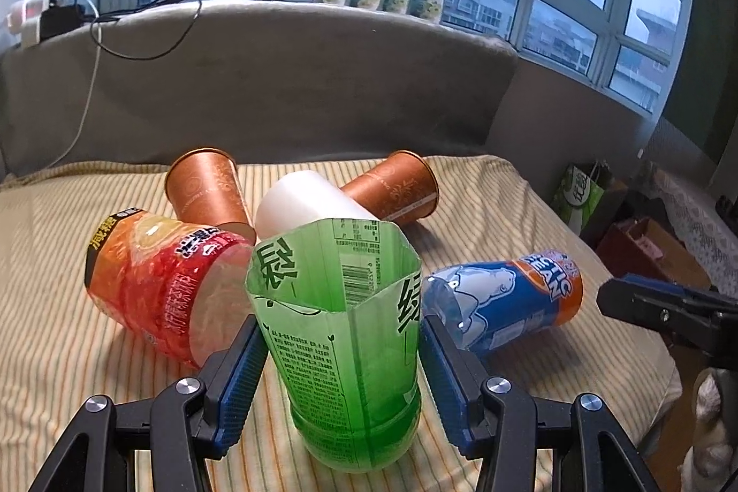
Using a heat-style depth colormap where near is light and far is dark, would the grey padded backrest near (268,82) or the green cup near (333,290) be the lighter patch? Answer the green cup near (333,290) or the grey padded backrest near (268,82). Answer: the green cup
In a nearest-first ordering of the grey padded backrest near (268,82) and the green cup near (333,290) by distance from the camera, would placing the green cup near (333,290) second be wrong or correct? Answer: wrong
